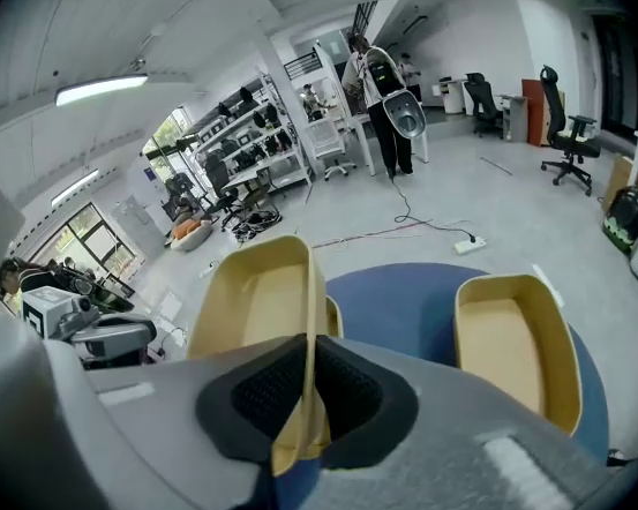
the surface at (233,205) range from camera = 291 cm.
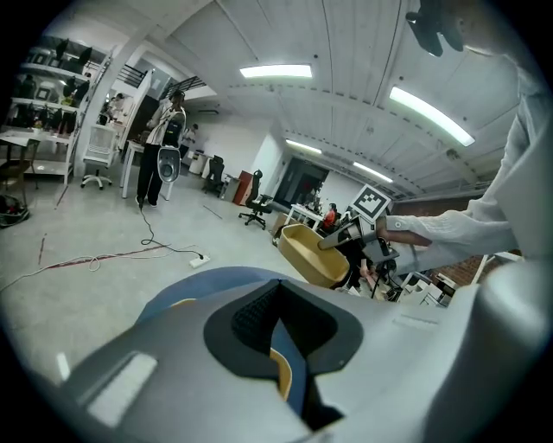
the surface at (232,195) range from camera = 352 cm.
